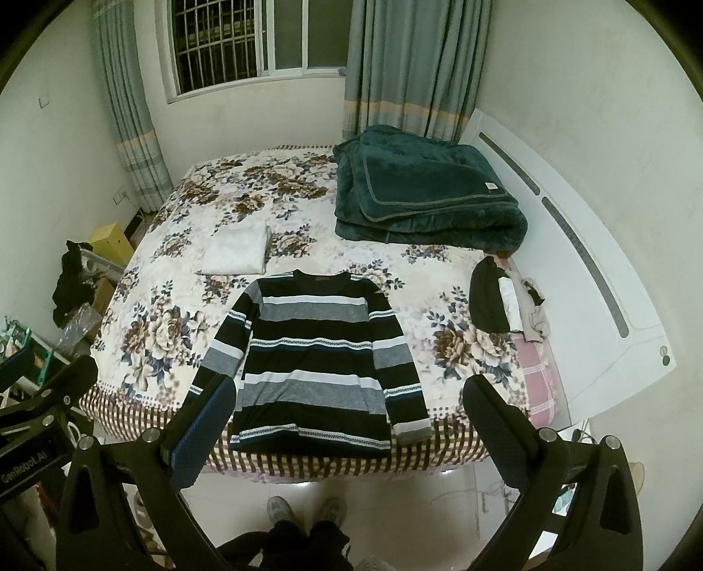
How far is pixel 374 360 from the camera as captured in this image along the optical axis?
2.504 feet

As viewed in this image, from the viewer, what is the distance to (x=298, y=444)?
2.031 feet

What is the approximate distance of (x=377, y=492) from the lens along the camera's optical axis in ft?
3.003

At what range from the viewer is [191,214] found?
1.137 meters

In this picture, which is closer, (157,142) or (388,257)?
(388,257)

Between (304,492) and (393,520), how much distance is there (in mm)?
396

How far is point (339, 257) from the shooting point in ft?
3.317

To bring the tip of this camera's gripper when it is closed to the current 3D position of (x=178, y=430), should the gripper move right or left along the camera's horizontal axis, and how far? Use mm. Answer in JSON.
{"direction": "left", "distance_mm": 58}

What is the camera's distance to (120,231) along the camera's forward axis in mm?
1351

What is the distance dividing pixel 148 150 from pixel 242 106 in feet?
2.706

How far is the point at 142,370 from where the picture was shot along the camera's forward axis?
69.1cm

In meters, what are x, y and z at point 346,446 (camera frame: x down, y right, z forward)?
(0.375, -0.001, 0.623)

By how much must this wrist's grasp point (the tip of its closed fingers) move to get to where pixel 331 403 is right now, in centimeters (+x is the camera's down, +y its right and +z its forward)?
(23.7, -4.3, 55.3)

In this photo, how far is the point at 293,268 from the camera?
0.966 meters

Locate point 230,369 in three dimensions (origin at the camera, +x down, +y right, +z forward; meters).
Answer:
(0.202, -0.348, 0.728)

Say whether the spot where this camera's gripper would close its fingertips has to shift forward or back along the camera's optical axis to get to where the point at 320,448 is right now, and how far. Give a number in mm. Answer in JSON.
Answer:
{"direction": "forward", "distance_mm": 490}

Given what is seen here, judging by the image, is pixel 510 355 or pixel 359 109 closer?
pixel 510 355

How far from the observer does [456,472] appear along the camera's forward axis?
3.134ft

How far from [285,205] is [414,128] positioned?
3.552 feet

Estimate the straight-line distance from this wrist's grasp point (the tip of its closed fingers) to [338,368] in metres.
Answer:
0.635

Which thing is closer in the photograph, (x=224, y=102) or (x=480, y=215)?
(x=480, y=215)

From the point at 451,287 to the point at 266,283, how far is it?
2.215 ft

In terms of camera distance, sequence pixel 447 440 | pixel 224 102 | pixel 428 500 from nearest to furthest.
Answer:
pixel 447 440
pixel 428 500
pixel 224 102

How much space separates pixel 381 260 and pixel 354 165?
386mm

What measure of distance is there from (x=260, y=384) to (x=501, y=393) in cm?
73.4

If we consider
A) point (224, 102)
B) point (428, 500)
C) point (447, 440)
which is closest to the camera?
point (447, 440)

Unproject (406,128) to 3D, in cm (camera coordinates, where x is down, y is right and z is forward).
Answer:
(-116.1, 39.7, 150.5)
